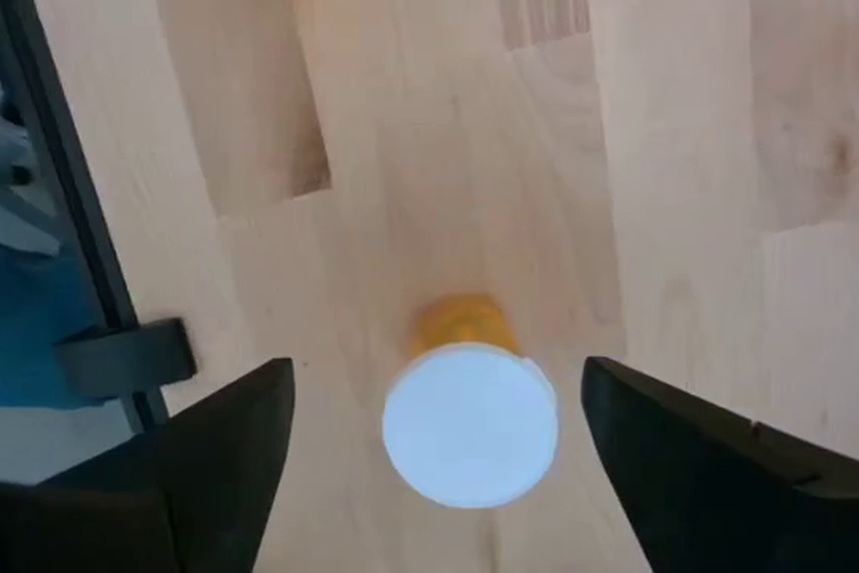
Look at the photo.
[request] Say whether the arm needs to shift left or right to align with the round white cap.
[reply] Going by the photo, right.
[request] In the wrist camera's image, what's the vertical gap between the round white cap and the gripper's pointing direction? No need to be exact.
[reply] Looks like 2 cm down.
